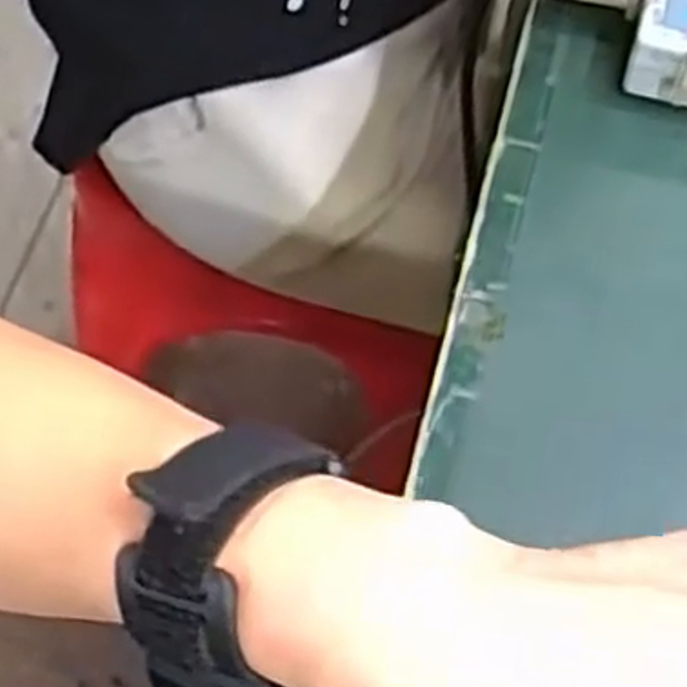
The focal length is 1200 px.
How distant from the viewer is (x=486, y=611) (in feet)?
0.845

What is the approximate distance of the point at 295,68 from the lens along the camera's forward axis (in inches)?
24.85

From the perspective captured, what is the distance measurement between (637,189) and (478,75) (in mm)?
108

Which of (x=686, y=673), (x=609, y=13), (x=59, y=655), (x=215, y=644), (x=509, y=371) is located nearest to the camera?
(x=686, y=673)

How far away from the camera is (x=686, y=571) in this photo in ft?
0.880

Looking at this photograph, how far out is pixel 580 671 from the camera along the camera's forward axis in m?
0.248

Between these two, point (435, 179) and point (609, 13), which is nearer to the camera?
point (609, 13)

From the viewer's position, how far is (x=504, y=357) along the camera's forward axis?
42.8cm

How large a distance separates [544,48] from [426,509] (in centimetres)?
26.6

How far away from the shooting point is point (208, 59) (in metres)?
0.633

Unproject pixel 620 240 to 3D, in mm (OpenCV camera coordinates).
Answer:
(100, -36, 433)

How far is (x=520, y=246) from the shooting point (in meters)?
0.432

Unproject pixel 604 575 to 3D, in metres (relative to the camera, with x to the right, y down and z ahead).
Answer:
(0.059, 0.052, 0.266)

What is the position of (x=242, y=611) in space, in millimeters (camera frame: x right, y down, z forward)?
(-23, 60, 264)

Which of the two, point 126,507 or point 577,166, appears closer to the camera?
point 126,507

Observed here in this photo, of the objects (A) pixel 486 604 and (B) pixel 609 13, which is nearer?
(A) pixel 486 604

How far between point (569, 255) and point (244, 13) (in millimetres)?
264

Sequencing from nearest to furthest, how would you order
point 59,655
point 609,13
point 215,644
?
point 215,644
point 609,13
point 59,655

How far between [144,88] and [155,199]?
9.5 centimetres

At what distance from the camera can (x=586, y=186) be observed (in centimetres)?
44.2

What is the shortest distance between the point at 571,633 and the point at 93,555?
0.116 m

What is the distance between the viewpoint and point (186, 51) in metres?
0.633

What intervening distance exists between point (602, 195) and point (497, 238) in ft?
0.144
